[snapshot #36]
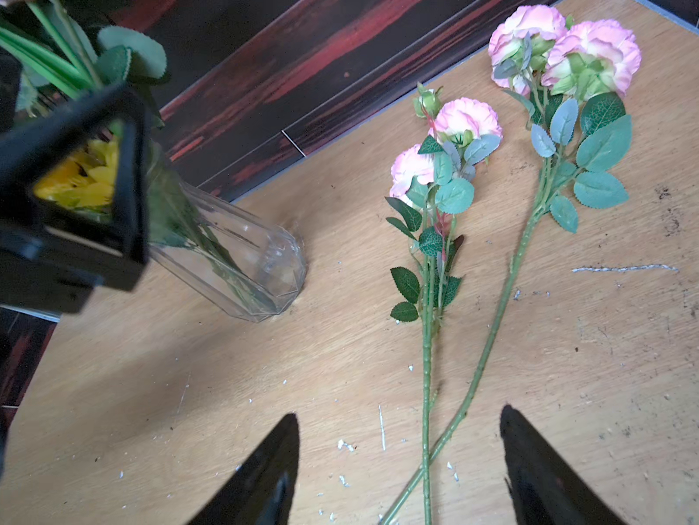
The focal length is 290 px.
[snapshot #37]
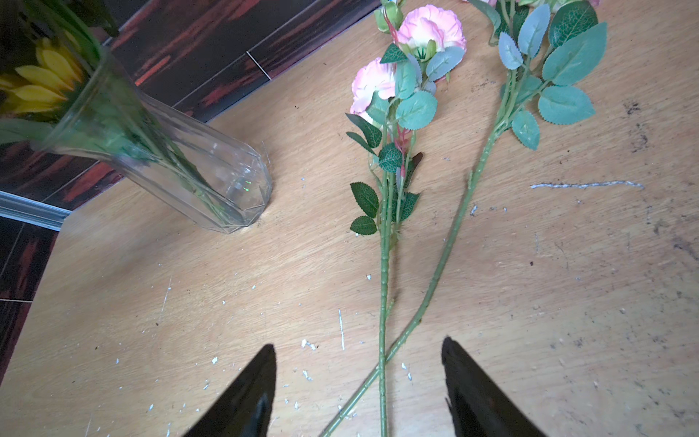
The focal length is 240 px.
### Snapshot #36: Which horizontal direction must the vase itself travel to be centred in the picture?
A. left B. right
B.

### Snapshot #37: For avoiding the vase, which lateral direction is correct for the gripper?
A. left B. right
B.

